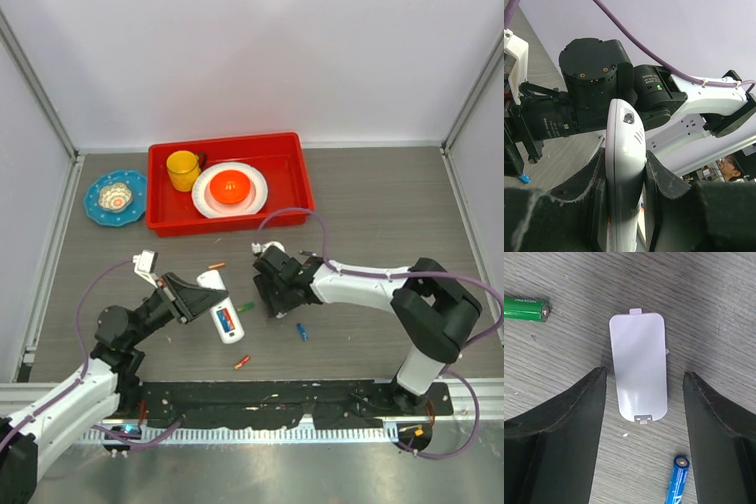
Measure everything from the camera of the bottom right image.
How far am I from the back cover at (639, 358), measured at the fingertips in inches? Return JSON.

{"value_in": 0.4}

